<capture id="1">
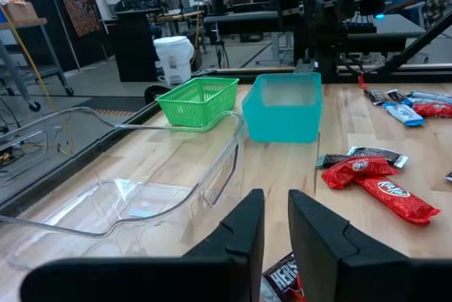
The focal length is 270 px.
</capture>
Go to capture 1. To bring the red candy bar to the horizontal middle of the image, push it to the left.
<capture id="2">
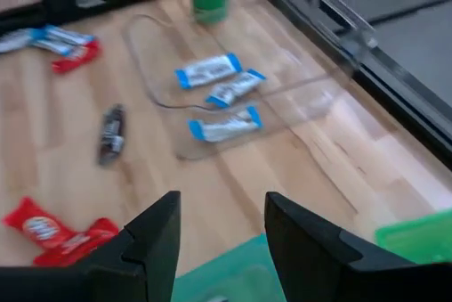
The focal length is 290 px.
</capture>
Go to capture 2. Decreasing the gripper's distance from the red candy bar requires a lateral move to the left.
